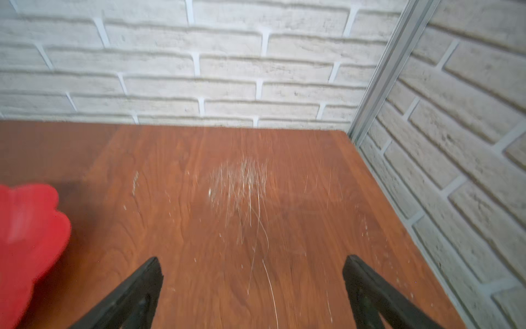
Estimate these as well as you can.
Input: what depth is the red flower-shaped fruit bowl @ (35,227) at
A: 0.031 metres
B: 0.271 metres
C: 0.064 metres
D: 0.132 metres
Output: B: 0.271 metres
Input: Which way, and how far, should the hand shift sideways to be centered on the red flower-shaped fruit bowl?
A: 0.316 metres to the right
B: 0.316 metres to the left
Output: B: 0.316 metres to the left
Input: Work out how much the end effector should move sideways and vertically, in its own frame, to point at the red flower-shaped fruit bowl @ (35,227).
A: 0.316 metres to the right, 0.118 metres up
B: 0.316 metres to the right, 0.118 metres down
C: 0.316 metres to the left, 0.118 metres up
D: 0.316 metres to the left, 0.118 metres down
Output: D: 0.316 metres to the left, 0.118 metres down
